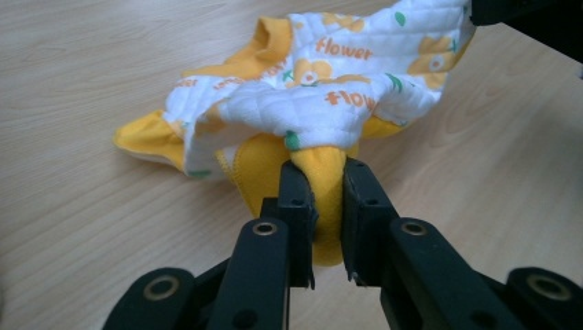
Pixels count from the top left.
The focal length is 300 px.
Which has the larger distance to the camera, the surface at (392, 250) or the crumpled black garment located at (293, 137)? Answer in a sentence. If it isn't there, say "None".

None

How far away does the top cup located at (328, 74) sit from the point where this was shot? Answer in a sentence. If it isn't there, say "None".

None

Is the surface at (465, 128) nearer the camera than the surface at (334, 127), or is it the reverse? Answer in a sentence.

The closer one is the surface at (334, 127).

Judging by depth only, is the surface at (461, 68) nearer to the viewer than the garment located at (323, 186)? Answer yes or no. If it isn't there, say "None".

no

